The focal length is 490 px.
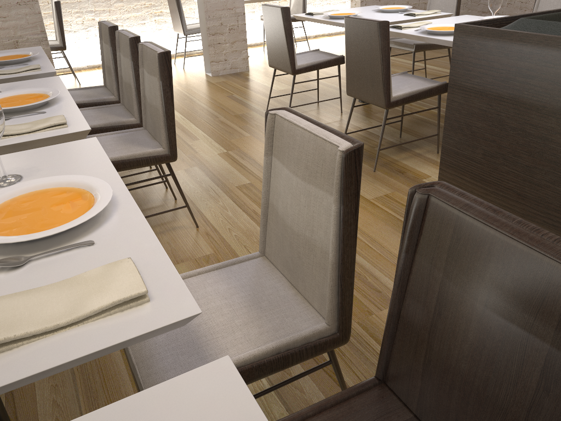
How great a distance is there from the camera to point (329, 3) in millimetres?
7718

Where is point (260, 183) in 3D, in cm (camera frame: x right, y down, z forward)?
(-12, -4, 299)

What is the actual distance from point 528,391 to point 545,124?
1298mm

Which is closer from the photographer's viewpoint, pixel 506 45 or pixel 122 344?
pixel 122 344

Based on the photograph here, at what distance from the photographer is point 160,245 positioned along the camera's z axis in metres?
0.98

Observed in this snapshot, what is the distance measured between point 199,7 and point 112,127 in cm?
332

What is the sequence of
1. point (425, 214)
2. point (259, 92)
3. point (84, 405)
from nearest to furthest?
point (425, 214) → point (84, 405) → point (259, 92)

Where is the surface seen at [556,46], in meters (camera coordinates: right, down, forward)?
(0.93, -0.48, 1.63)

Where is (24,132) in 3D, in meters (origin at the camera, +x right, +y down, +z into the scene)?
(-0.87, -0.19, 1.64)

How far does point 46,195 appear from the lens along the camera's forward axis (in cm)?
116

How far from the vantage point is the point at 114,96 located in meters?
3.20

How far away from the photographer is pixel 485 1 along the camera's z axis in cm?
686

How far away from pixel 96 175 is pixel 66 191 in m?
0.14

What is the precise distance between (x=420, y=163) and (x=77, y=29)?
4.96m

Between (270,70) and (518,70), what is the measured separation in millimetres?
4251

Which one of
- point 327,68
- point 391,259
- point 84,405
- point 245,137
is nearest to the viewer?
point 84,405

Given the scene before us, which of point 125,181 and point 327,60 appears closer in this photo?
point 125,181

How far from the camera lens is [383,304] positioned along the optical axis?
1.93 meters

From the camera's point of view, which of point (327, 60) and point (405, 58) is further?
point (405, 58)

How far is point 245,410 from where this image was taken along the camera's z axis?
61 cm

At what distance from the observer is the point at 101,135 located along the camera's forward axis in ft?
8.17

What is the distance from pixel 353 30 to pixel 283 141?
6.30 ft

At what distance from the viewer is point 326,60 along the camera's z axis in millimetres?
3923
